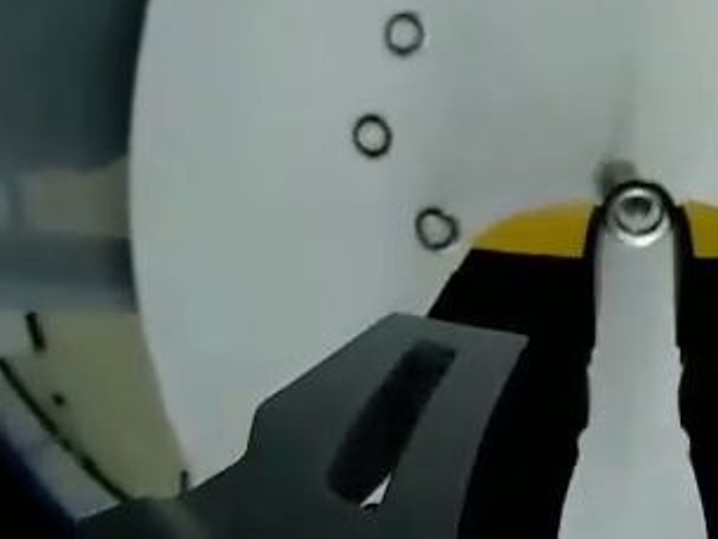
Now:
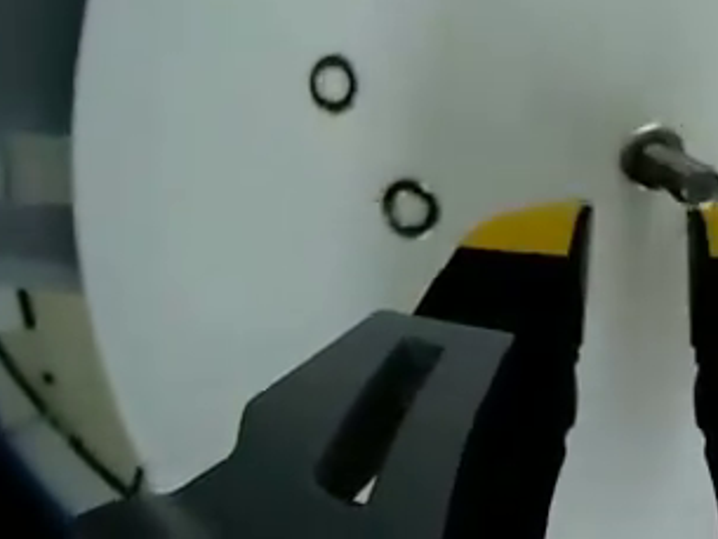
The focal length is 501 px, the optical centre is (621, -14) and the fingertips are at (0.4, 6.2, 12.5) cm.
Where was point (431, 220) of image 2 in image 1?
[453, 237]
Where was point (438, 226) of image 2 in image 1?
[458, 241]
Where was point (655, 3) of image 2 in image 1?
[627, 71]
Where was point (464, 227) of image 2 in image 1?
[477, 231]
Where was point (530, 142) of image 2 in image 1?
[530, 177]
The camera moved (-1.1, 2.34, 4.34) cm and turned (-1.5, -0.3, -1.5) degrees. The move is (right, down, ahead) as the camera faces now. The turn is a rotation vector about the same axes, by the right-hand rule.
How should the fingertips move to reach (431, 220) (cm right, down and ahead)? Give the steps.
In image 1: (453, 237)
Lens distortion: too large to triangulate
Depth by eye ≈ 13.2 cm
Right of the camera ≈ -5.8 cm
Down from the camera ≈ 7.1 cm
Offset = (right, down, depth) − fingertips = (-5.8, 7.1, 13.2) − (0.4, 6.2, 12.5) = (-6.2, 0.9, 0.7) cm
Between the fingers? no
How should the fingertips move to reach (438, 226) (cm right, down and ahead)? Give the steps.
In image 1: (458, 241)
Lens distortion: too large to triangulate
Depth by eye ≈ 13.2 cm
Right of the camera ≈ -5.6 cm
Down from the camera ≈ 7.3 cm
Offset = (right, down, depth) − fingertips = (-5.6, 7.3, 13.2) − (0.4, 6.2, 12.5) = (-6.0, 1.1, 0.7) cm
Between the fingers? no
